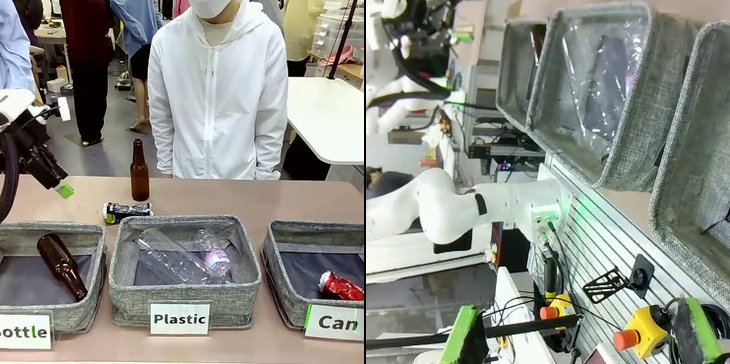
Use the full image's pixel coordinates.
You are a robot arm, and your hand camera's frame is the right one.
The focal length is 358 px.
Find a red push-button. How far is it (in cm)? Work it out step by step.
Position in the image: (624, 339)
Edges: (614, 343), (639, 335)
Apparent size = sqrt((639 - 614)**2 + (343 - 335)**2) = 26 px
Real size ~ 4.8 cm
Depth = focal length * real size / apparent size = 358 * 4.8 / 26 = 66.1 cm
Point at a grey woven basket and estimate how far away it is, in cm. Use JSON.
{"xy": [688, 150], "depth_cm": 34.1}
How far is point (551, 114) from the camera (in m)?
0.621
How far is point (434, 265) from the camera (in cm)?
365.0
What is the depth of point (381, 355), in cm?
262.1
